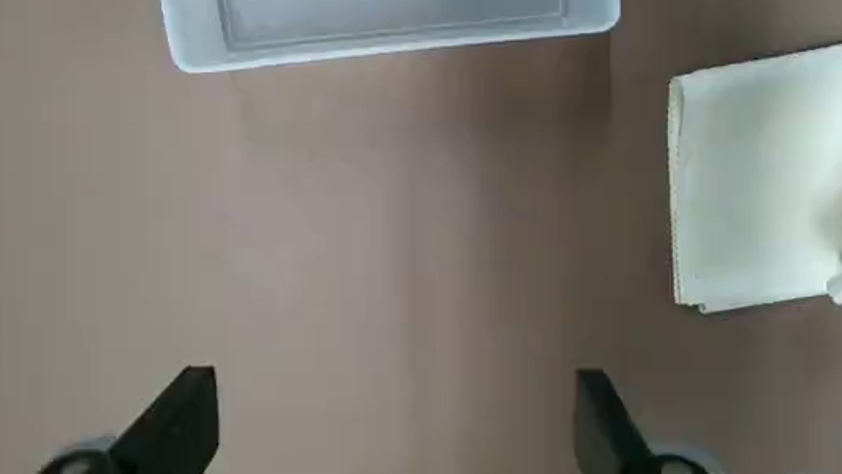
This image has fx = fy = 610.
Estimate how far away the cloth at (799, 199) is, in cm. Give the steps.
True size ≈ 23.5 cm
Edges: (799, 54), (799, 297)
Size in the image = 297 - 54 = 243 px
Depth = focal length · true size / size in the image = 610 · 23.5 / 243 = 59.0 cm
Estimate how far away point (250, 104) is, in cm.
53.9
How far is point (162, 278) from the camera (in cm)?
57.1
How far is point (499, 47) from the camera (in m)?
0.540
